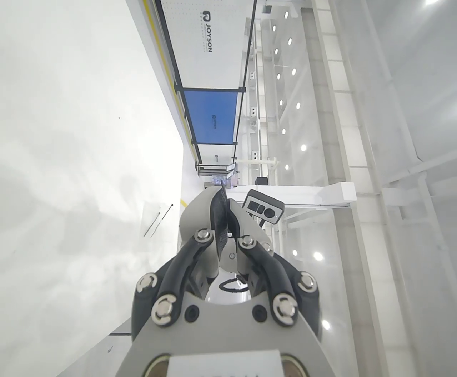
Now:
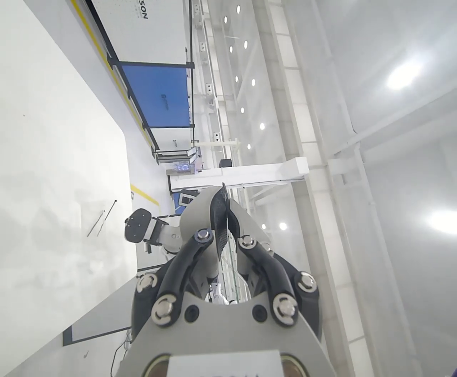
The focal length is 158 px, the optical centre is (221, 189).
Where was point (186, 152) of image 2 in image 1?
[225, 168]
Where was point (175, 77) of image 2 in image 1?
[227, 100]
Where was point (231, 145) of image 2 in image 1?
[269, 164]
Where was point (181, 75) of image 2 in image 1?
[232, 99]
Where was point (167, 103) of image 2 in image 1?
[214, 121]
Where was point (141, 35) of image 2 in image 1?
[203, 65]
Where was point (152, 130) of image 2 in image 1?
[199, 145]
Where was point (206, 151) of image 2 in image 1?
[243, 168]
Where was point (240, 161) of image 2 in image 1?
[276, 181]
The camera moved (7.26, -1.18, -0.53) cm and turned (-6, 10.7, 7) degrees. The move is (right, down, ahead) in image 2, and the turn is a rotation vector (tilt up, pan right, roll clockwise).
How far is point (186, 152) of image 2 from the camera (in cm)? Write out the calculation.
In image 1: (225, 168)
Lens distortion: small
Corrected for the turn = (225, 168) rotated by (6, -10.7, -7) degrees = (191, 152)
Shift in x = 191 - 186 = 5 px, too small to triangulate
Depth by eye ≈ 346.7 cm
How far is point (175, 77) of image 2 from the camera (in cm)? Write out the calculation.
In image 1: (227, 100)
Lens distortion: small
Corrected for the turn = (227, 100) rotated by (6, -10.7, -7) degrees = (184, 77)
Shift in x = 184 - 175 = 9 px, too small to triangulate
Depth by eye ≈ 166.3 cm
